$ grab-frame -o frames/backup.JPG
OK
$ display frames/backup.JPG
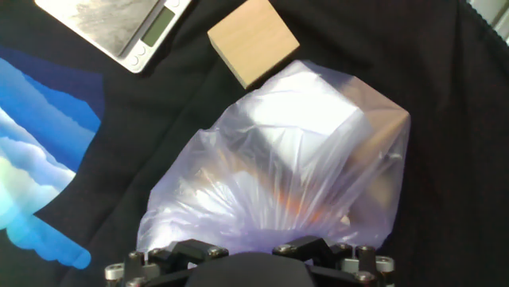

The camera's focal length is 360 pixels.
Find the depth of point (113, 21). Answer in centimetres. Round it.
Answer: 36
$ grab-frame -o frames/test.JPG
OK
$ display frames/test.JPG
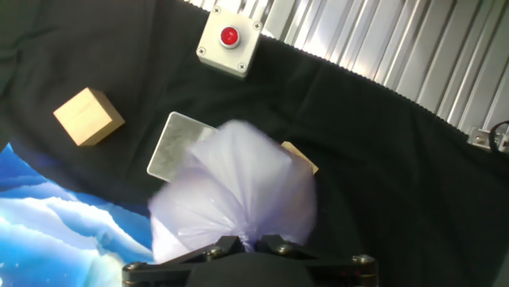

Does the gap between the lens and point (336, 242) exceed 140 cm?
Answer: no
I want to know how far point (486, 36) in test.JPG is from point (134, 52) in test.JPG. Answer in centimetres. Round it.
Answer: 57
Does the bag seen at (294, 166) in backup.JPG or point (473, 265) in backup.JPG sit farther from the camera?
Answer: point (473, 265) in backup.JPG
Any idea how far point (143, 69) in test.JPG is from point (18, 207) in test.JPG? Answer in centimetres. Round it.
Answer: 29
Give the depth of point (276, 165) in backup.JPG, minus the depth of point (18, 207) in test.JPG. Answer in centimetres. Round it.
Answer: -32
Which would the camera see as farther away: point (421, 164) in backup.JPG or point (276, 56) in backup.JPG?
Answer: point (421, 164) in backup.JPG
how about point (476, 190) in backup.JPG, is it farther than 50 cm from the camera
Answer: no
